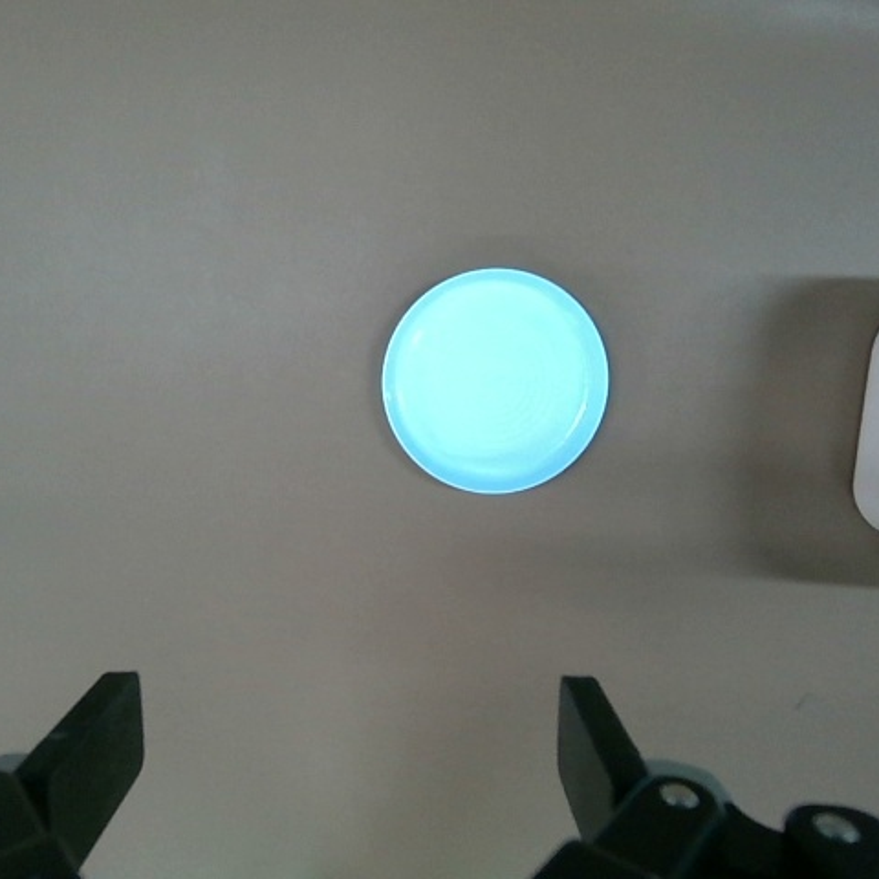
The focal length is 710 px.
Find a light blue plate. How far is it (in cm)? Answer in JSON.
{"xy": [495, 361], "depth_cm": 59.7}
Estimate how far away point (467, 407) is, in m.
0.604
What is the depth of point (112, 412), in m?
0.630
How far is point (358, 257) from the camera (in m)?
0.601
